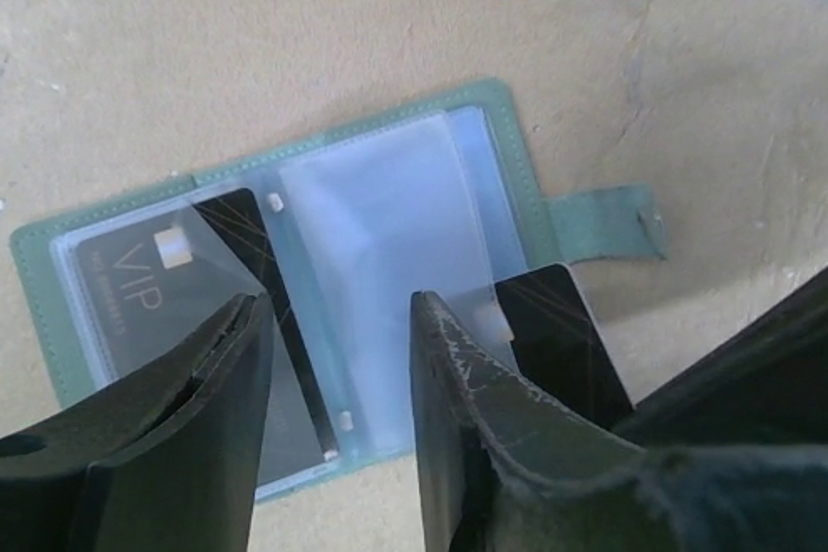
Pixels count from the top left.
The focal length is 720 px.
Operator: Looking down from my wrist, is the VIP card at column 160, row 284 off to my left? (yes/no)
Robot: yes
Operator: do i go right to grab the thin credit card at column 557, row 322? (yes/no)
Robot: yes
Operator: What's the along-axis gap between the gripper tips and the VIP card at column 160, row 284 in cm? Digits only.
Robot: 4.7
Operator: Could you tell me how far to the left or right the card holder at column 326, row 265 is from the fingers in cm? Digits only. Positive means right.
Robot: -0.7
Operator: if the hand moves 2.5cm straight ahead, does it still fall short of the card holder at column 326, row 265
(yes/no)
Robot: yes
